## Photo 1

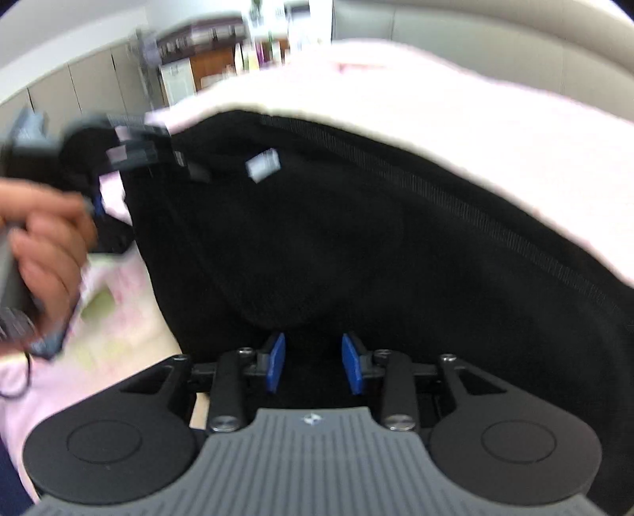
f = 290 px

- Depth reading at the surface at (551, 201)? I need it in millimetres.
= 272
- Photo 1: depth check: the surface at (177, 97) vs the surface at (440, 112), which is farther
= surface at (177, 97)
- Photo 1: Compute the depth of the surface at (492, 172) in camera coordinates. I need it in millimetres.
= 322
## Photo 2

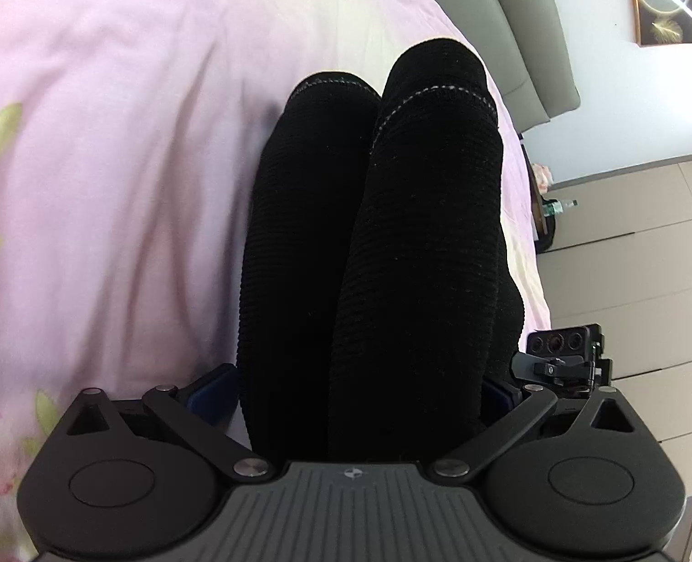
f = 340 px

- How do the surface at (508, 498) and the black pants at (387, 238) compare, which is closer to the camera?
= surface at (508, 498)
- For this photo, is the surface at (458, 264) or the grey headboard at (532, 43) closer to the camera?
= surface at (458, 264)
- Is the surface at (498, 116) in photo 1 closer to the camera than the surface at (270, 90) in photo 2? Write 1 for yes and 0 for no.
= 0
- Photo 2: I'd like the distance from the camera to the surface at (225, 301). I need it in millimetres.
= 151
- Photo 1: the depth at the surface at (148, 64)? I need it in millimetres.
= 1592
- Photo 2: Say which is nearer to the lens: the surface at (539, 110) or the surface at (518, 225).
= surface at (518, 225)
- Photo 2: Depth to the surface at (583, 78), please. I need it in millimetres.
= 1096
